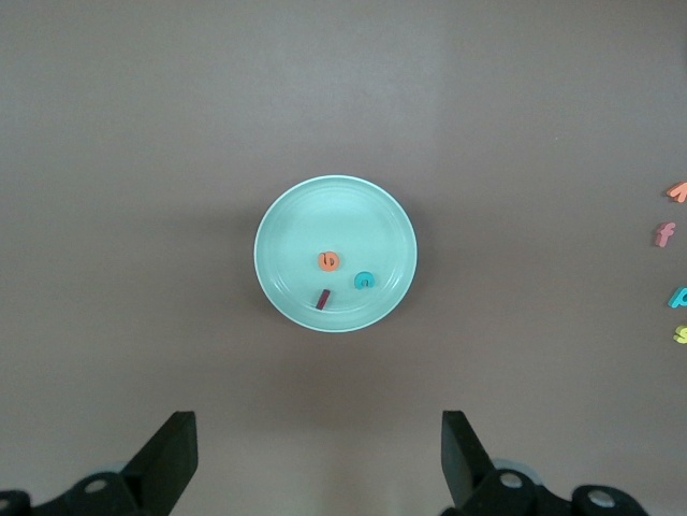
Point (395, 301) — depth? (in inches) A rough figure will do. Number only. 21
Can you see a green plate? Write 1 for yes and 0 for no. 1
